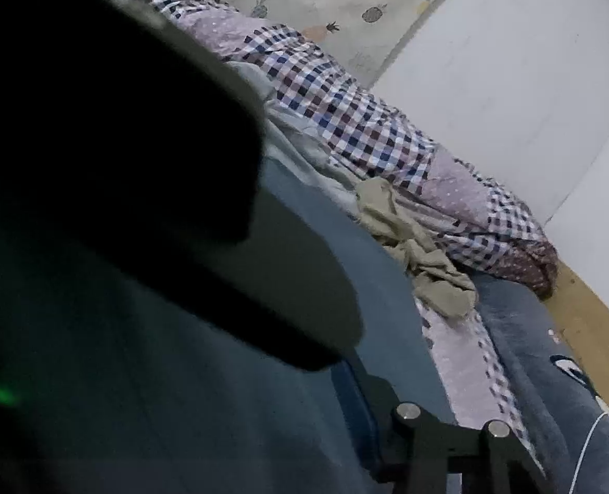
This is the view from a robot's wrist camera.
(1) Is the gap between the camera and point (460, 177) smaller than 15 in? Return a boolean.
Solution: False
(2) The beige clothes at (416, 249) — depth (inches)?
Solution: 21.6 in
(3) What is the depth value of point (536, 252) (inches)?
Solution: 34.5 in
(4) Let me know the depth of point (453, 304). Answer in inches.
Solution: 19.5 in
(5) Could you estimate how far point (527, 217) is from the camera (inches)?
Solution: 35.5 in
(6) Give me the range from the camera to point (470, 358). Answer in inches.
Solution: 19.8 in
